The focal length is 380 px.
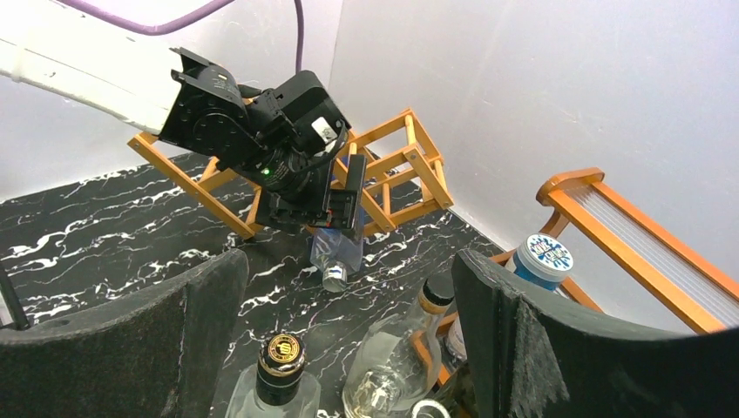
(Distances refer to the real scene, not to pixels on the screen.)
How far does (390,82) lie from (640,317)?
688mm

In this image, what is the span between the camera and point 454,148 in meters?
0.82

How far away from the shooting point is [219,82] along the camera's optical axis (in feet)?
1.05

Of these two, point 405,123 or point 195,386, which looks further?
point 405,123

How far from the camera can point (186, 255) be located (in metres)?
0.59

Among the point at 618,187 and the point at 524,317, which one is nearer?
the point at 524,317

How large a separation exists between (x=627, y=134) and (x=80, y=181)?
3.026 ft

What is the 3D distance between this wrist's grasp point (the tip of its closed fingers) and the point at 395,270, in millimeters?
535

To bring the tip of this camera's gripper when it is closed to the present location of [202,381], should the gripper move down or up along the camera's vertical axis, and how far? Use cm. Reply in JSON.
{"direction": "down", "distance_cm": 3.1}

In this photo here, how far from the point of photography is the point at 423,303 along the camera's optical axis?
33.3cm

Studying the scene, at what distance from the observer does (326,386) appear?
495 mm

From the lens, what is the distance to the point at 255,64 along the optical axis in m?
0.81

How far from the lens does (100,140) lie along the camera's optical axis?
0.68 metres

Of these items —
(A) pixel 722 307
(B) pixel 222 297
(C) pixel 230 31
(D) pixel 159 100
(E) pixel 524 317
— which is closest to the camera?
(E) pixel 524 317

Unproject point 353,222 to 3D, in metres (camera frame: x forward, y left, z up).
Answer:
(0.452, 0.020, -0.011)

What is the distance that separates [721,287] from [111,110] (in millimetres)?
563

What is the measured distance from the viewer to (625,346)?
0.06 metres

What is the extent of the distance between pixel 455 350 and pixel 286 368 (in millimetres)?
377

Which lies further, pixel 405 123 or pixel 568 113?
pixel 568 113

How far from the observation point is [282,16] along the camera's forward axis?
78.9cm

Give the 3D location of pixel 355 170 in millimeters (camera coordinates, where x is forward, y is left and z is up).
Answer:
(472, 19, 53)

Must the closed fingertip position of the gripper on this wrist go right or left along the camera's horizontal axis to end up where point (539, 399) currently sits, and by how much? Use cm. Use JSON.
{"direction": "right", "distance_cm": 4.4}

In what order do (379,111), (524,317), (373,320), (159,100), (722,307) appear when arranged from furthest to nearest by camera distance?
(379,111)
(373,320)
(722,307)
(159,100)
(524,317)

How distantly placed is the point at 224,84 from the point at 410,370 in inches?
12.70

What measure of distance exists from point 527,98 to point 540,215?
8.82 inches

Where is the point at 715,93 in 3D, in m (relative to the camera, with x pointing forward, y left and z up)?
(0.512, -0.472, 0.163)

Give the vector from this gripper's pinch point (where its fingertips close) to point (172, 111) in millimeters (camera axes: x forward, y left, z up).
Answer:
(143, 146, 97)
